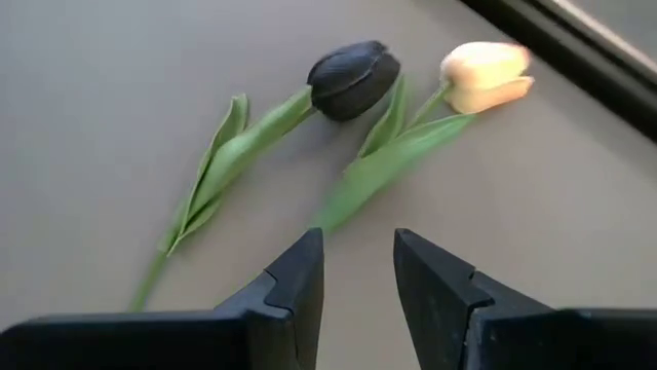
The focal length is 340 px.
Q1. Quick one: in the image, is the flower stem near (434, 99) down or up from the long leaf near (375, 170)?
A1. Up.

Q2. In the camera image, is the near-black tulip near (352, 76) up or down from the long leaf near (375, 170)?
A2. Up.

Q3. Would a finger opening of 3 centimetres be too small for the near-black tulip near (352, 76)? Answer yes or no.
A3. Yes.

